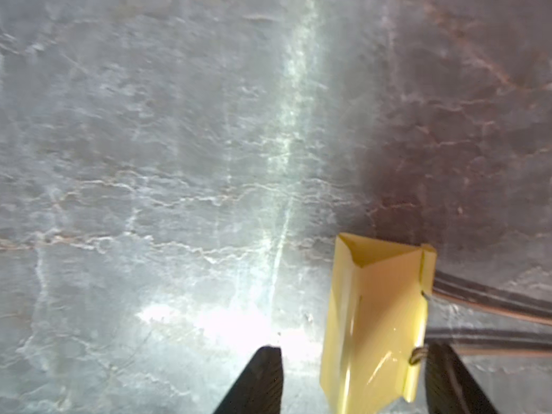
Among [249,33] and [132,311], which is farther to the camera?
[132,311]

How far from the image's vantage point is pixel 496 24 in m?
0.093

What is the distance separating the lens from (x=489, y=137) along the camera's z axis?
0.102 meters

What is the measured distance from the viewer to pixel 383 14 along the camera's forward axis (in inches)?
3.97

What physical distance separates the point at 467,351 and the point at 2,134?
17.5cm

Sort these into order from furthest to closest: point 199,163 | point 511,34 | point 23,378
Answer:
point 23,378, point 199,163, point 511,34

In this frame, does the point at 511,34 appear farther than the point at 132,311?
No

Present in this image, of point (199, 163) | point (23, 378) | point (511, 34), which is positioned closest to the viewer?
point (511, 34)

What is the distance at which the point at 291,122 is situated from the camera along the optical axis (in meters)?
0.116

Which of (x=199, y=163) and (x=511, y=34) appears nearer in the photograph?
(x=511, y=34)

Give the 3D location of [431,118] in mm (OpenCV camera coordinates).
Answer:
(50, -26, 105)

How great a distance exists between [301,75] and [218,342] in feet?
0.306

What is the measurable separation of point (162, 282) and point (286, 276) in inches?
1.75

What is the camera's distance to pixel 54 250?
148 mm

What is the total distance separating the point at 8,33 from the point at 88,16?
0.091 ft

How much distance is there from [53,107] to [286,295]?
0.098 meters

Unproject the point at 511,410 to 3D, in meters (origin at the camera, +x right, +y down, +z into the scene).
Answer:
(0.086, 0.069, 0.122)

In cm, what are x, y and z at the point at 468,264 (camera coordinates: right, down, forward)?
(6.6, 1.8, 11.3)

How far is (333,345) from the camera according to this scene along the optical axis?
113 mm

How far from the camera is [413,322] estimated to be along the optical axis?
4.50 inches

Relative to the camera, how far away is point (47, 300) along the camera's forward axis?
154mm

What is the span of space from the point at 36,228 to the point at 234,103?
8.3 cm

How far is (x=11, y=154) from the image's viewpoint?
142mm
